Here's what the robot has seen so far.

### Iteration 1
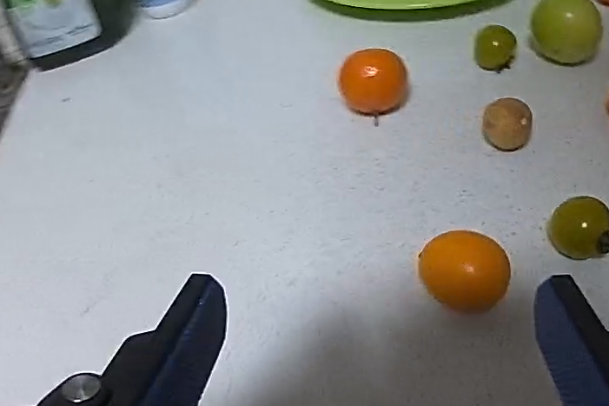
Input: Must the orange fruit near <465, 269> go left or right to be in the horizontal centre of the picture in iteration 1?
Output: left

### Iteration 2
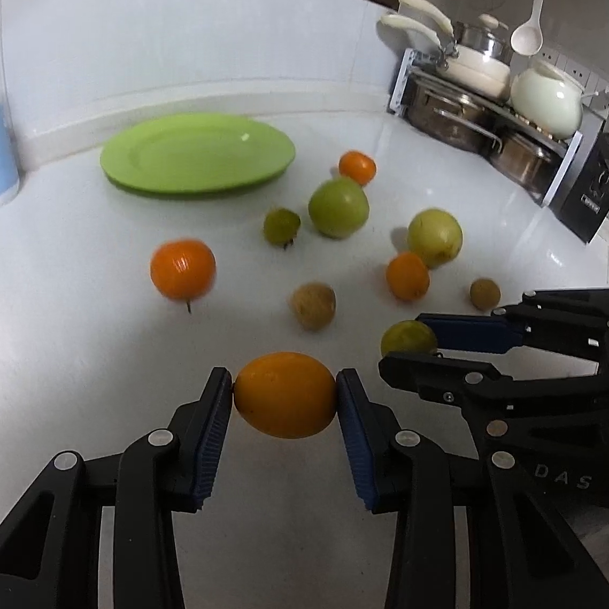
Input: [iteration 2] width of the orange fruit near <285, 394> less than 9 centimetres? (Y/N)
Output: Y
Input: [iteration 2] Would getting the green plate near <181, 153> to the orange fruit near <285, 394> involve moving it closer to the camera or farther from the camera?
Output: closer
